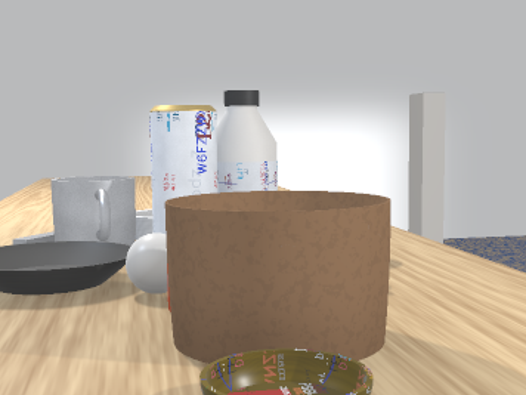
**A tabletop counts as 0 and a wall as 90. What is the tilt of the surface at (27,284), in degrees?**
39

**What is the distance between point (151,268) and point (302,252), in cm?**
18.3

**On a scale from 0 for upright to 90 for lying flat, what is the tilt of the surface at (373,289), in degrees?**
2

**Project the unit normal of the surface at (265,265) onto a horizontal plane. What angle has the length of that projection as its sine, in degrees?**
89

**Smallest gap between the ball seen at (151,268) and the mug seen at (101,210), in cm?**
14.4

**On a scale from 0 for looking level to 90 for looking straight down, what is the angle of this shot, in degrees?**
5

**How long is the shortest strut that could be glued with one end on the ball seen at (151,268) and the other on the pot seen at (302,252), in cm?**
6.2

